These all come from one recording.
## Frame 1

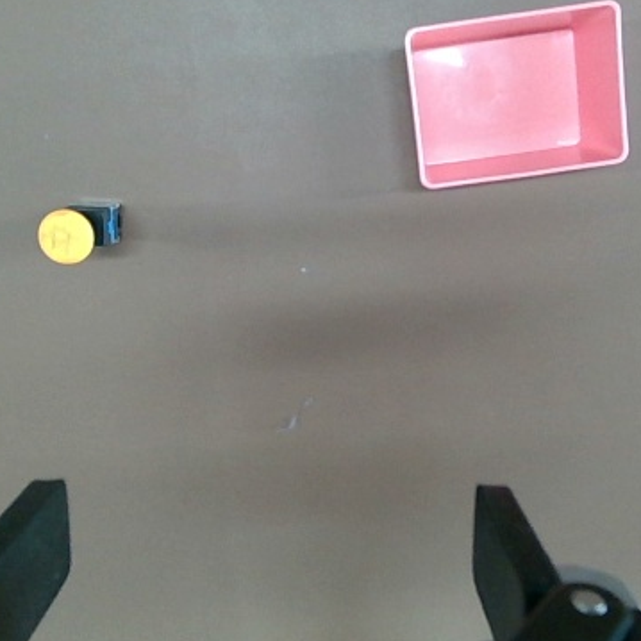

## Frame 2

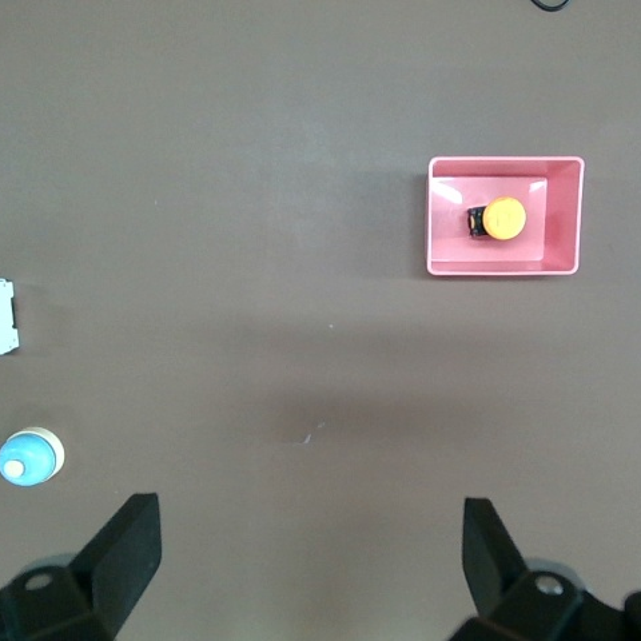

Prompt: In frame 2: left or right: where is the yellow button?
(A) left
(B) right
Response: (B)

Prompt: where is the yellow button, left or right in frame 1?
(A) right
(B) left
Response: (B)

